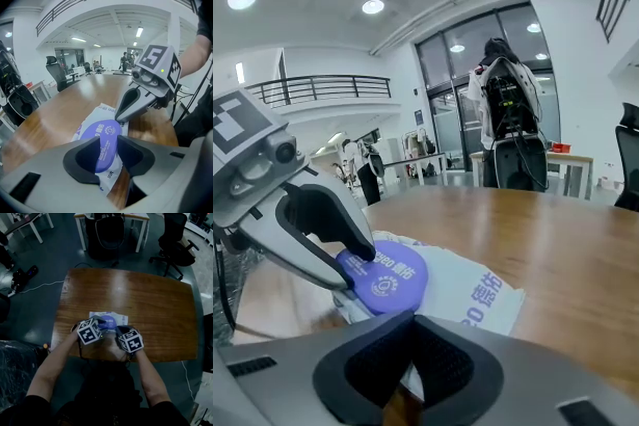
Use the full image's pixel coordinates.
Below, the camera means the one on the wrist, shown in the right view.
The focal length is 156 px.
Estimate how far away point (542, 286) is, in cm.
11.7
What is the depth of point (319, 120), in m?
2.87
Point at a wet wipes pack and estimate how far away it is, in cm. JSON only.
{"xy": [478, 290], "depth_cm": 10.4}
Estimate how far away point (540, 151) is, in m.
0.66
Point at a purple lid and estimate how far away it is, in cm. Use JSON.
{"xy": [389, 273], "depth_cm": 12.9}
